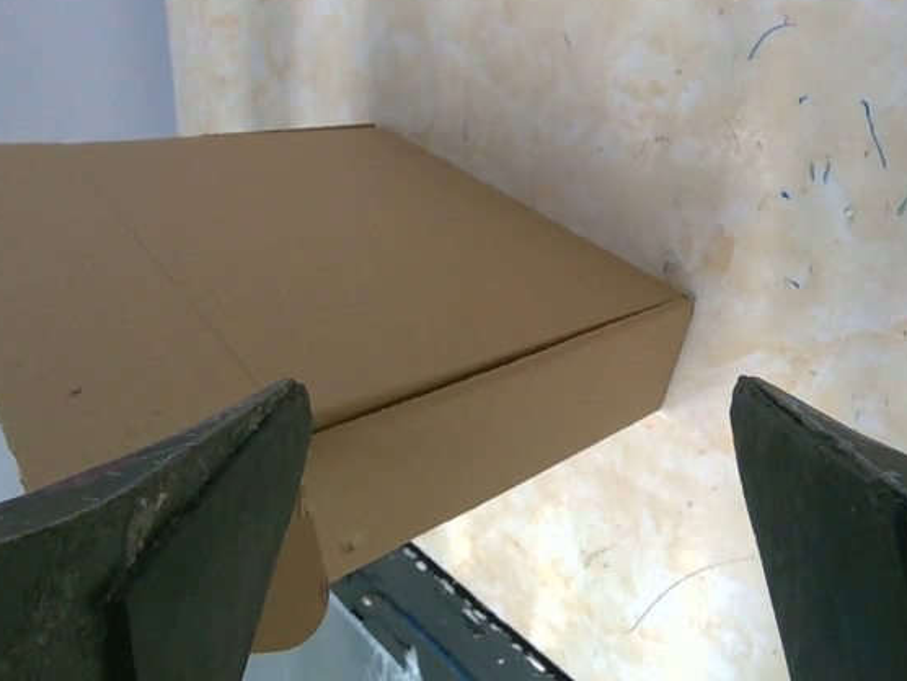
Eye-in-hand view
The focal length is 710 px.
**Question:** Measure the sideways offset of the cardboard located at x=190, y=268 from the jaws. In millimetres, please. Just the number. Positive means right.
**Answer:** -121

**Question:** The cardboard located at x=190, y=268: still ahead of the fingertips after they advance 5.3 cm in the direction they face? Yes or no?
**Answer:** Yes

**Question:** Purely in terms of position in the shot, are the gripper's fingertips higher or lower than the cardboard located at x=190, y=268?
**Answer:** Lower

